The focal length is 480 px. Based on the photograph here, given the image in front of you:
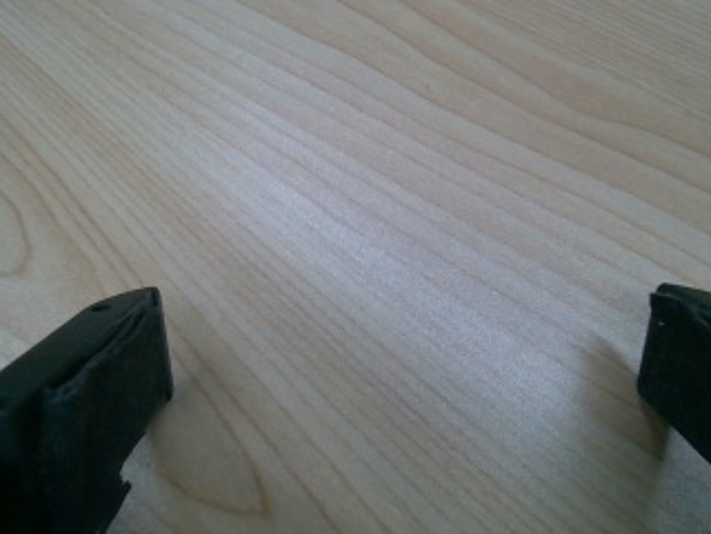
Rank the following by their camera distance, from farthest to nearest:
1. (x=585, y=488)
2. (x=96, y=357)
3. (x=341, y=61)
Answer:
1. (x=341, y=61)
2. (x=585, y=488)
3. (x=96, y=357)

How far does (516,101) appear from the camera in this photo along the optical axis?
0.424 ft

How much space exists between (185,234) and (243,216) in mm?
14

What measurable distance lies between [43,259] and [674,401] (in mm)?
128

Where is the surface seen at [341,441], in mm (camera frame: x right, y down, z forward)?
(-3, 33, 90)

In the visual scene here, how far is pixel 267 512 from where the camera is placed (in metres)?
0.085

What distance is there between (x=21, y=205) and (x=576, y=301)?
0.424 ft

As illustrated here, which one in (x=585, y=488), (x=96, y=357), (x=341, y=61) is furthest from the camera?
(x=341, y=61)

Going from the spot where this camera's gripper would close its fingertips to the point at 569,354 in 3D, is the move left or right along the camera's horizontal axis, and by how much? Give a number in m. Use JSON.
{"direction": "right", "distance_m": 0.034}

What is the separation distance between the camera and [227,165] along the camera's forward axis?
0.391ft

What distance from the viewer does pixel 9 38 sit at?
141 mm

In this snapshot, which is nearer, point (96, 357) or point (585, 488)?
point (96, 357)

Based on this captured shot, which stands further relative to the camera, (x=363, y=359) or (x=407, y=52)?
(x=407, y=52)

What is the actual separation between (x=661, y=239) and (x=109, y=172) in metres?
0.132

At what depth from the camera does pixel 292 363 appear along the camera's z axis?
97 millimetres

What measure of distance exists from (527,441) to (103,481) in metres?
0.071

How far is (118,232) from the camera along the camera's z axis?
111 mm

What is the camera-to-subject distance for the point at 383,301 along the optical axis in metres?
0.103

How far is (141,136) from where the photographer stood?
0.123 meters

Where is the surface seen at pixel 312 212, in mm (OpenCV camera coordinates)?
(-10, -13, 113)

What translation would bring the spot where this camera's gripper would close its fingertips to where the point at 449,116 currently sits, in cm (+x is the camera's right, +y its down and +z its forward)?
(1.5, -4.8, 1.5)

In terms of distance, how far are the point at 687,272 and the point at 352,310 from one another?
75 mm

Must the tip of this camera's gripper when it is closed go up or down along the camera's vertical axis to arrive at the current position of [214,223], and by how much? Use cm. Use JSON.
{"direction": "up", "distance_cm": 1.9}

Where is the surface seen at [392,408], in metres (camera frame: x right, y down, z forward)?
(0.007, 0.027, 0.093)

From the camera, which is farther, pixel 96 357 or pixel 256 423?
pixel 256 423

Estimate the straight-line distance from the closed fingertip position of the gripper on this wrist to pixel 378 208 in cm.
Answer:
2.3

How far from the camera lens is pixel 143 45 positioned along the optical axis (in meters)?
0.139
